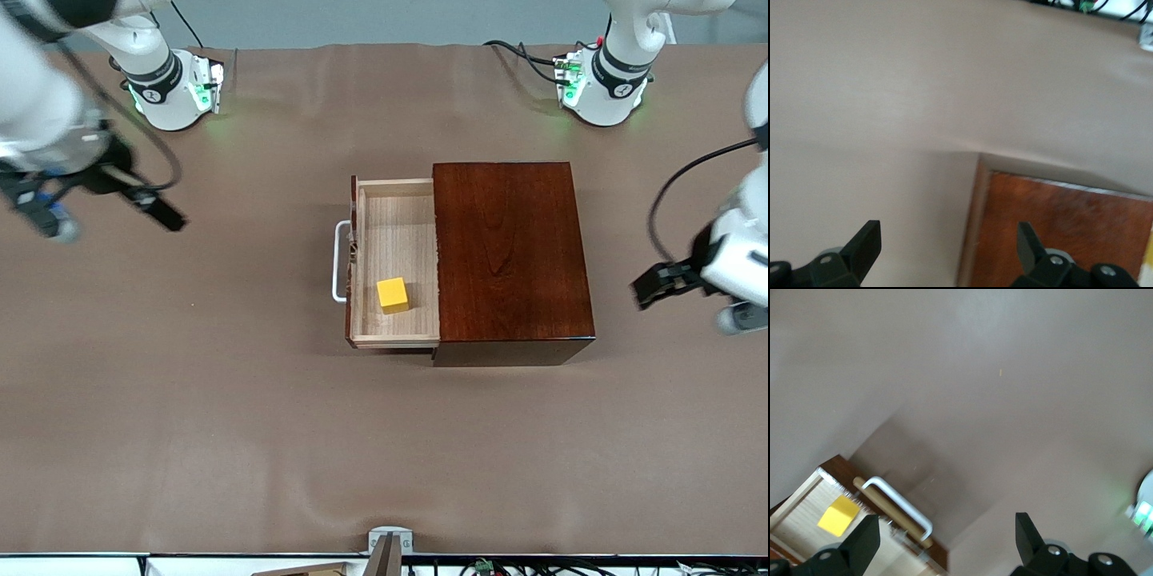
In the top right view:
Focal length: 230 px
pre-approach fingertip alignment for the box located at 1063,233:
Right by 16 cm / down by 9 cm.
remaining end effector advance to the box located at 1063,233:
18 cm.
